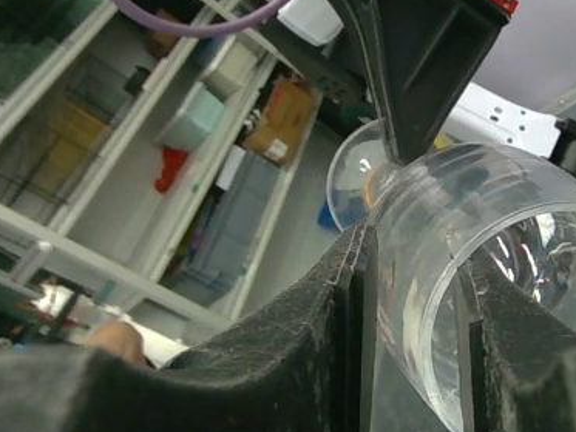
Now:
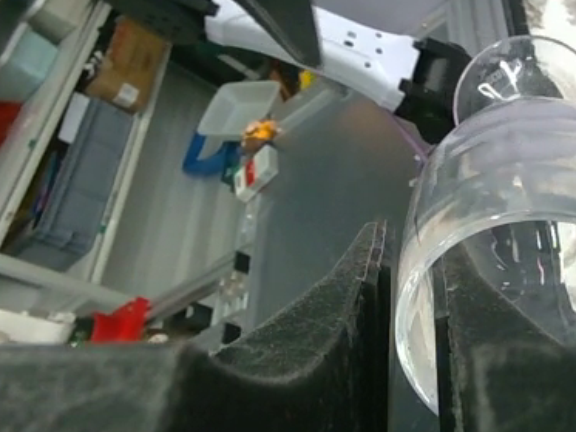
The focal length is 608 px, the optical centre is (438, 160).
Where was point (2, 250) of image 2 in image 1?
[161, 282]
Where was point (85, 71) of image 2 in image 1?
[244, 126]
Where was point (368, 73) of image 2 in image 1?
[509, 147]
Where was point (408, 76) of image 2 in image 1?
[547, 154]
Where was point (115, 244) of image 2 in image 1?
[253, 286]
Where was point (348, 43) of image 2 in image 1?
[493, 118]
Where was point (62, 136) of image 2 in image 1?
[219, 183]
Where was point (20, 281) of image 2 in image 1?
[172, 312]
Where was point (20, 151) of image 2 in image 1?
[184, 195]
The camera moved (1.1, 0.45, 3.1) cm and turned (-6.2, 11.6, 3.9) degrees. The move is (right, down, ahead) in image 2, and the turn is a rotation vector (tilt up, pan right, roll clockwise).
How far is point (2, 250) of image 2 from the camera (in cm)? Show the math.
Same point in image 1: (161, 282)
Lens distortion: too large to triangulate
Depth by eye: about 186.4 cm
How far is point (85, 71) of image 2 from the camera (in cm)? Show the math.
Same point in image 1: (244, 126)
Lens distortion: small
Corrected for the turn = (244, 126) rotated by (6.2, -11.6, -3.9) degrees = (89, 72)
Disparity in x = 89 - 85 = 4 px, too small to triangulate
Depth by eye: about 228.7 cm
